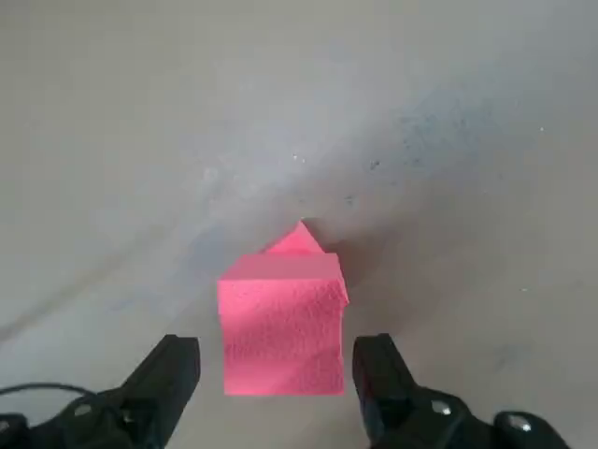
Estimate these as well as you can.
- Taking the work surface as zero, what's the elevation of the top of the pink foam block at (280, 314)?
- It reaches 0.123m.
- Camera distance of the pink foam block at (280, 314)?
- It's 0.173m away.
